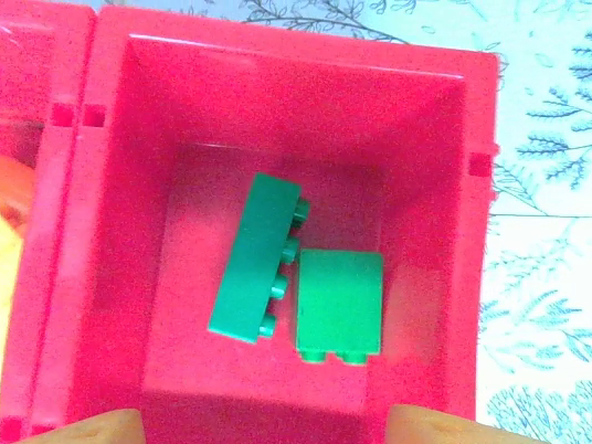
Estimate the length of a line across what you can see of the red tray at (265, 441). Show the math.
True span ~ 11.7 cm
Edge pixels: (59, 255), (477, 308)
Apparent span = sqrt((477 - 59)**2 + (308 - 255)**2) = 421 px
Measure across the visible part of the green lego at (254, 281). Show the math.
True span ~ 6.2 cm
Edge pixels: (237, 338), (284, 181)
Apparent span = sqrt((284 - 237)**2 + (338 - 181)**2) = 164 px
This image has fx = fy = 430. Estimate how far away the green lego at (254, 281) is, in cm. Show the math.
Distance from the camera = focal length * true span / apparent span = 430 * 6.2 / 164 = 16.3 cm
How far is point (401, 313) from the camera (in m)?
0.154
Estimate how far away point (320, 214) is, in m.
0.196
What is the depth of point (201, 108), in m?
0.163
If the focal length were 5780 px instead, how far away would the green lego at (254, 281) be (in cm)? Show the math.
Distance from the camera = focal length * true span / apparent span = 5780 * 6.2 / 164 = 218.5 cm
